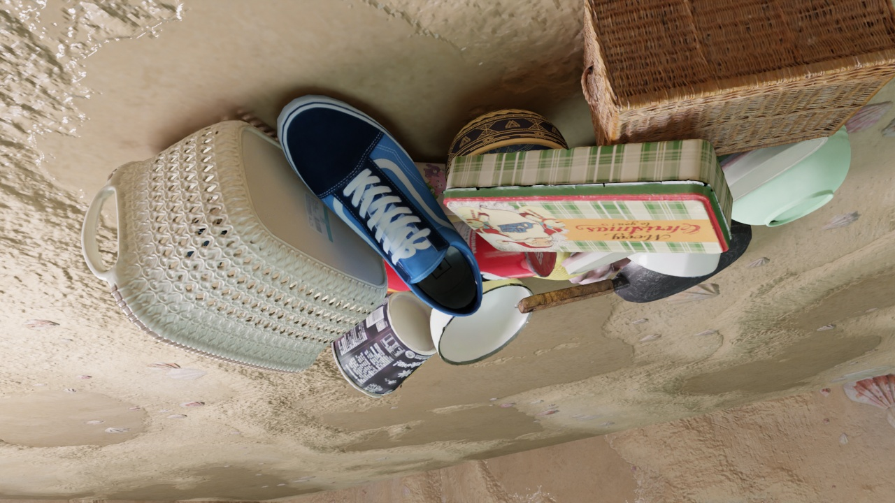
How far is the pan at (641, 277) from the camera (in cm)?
85.8
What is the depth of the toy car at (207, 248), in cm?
69.5
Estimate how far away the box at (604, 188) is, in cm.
50.3
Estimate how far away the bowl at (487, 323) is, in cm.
89.3
